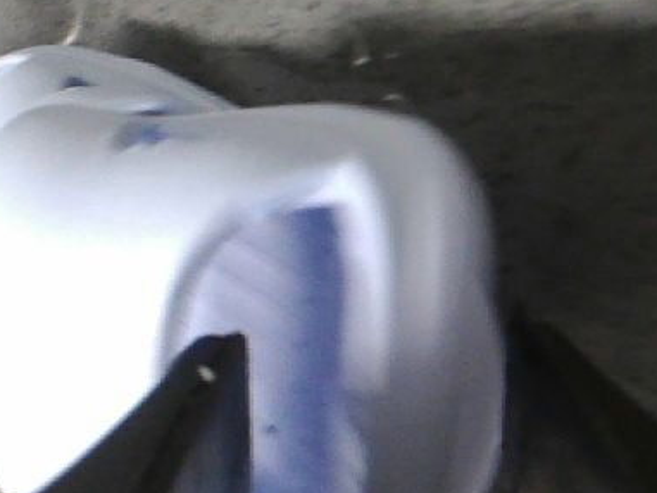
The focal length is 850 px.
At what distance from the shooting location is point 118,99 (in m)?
0.213

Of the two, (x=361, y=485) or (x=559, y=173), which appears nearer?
(x=361, y=485)

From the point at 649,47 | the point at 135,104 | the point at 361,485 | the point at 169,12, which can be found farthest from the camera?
the point at 169,12

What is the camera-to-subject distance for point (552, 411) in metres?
0.097

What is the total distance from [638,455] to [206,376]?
4.8cm

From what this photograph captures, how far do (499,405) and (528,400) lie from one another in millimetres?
55

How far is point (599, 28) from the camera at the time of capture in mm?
155

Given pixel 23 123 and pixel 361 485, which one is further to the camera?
pixel 23 123

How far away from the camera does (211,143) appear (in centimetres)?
14.4

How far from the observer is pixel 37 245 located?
0.155 metres

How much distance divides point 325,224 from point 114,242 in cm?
3.5

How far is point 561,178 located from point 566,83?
0.062 feet

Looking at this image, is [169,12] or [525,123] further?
[169,12]

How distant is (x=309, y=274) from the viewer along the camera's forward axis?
0.448ft

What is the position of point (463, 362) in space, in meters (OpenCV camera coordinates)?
(0.020, 0.017, 0.127)

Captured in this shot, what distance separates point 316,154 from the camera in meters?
0.131

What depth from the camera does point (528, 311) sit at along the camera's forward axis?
0.179 metres

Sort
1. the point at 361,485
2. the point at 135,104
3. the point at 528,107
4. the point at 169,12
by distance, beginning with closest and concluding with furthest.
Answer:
1. the point at 361,485
2. the point at 528,107
3. the point at 135,104
4. the point at 169,12

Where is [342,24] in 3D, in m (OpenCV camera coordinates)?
(0.004, -0.058, 0.217)

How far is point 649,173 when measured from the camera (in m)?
0.151

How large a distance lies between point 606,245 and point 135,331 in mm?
87

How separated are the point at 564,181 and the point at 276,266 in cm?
6.2

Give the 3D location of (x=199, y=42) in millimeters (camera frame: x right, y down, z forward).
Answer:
(-44, -69, 282)
